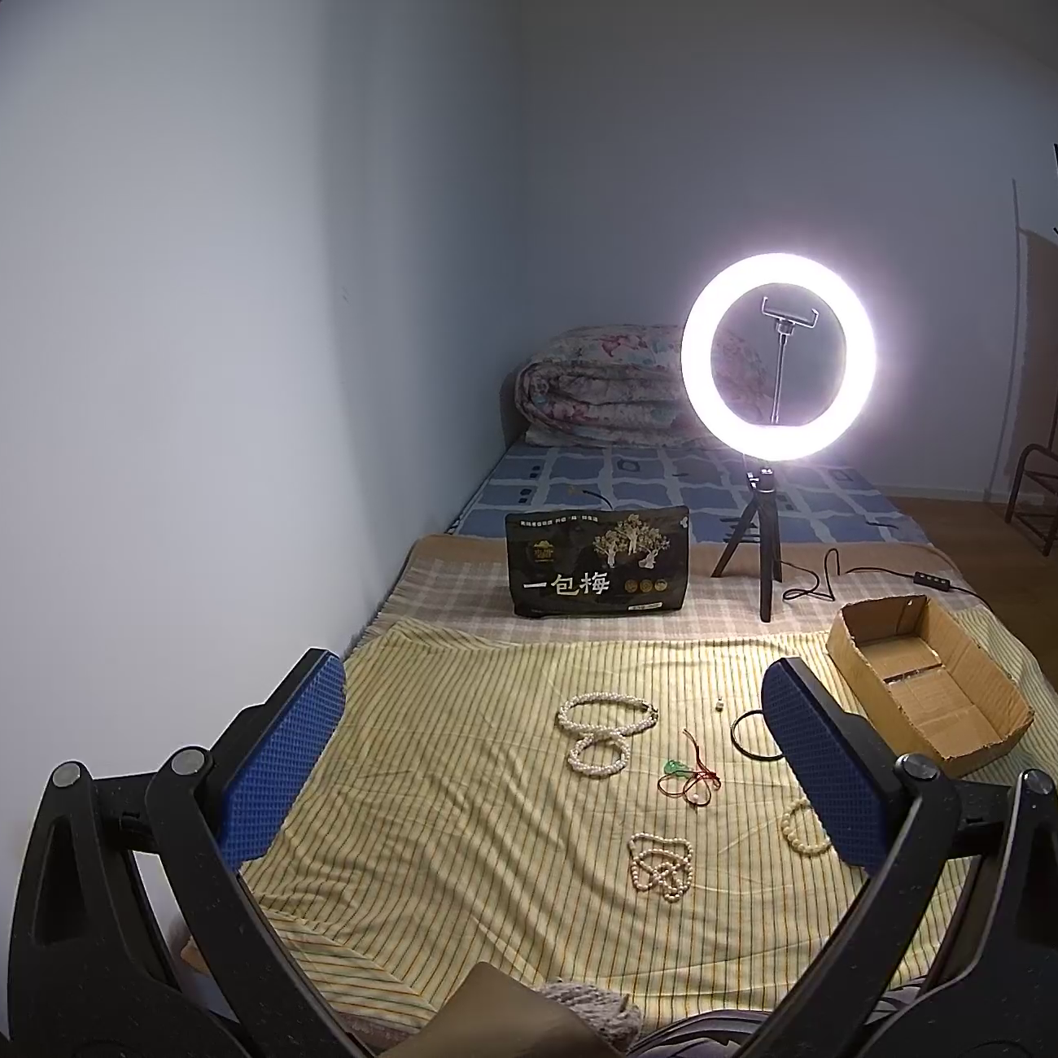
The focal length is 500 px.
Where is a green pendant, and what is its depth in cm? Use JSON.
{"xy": [683, 770], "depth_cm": 42.2}
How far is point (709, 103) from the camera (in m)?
1.343
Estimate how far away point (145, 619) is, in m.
0.295
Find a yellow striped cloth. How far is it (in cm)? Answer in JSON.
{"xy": [467, 815], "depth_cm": 38.9}
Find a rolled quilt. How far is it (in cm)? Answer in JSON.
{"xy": [605, 386], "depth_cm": 135.0}
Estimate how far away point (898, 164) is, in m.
1.264
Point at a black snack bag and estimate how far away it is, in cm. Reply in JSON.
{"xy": [597, 561], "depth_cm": 64.9}
